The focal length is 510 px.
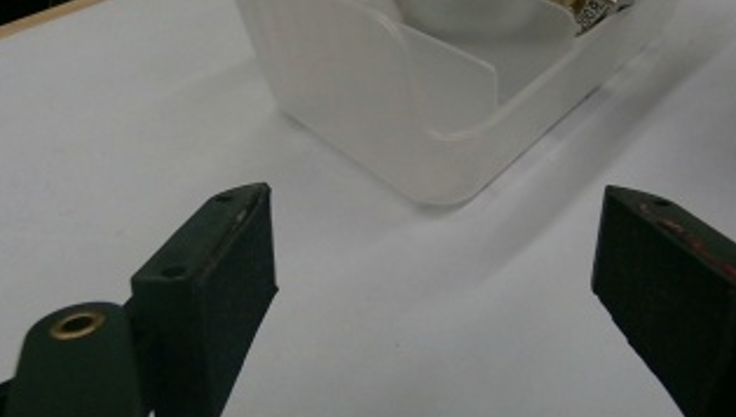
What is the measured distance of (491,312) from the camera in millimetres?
188

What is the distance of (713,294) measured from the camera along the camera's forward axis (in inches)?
2.69

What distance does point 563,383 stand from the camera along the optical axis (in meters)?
0.169

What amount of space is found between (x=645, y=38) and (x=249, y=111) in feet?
0.727

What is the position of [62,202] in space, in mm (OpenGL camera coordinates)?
(-144, 3, -245)

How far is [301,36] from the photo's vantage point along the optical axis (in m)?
0.200

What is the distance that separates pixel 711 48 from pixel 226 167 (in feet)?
0.923

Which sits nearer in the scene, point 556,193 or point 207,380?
point 207,380

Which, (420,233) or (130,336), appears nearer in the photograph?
(130,336)

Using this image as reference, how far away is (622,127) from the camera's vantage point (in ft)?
0.809

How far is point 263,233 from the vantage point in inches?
3.82

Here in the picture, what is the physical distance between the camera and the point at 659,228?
80 mm

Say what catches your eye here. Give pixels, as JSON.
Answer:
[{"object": "container", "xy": [418, 94]}]

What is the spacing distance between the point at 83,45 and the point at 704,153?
37.2 centimetres

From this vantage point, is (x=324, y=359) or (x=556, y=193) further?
(x=556, y=193)

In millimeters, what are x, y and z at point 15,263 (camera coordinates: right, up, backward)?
(-150, -23, -223)

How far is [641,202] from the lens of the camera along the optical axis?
90mm

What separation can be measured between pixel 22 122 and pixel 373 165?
0.209 meters
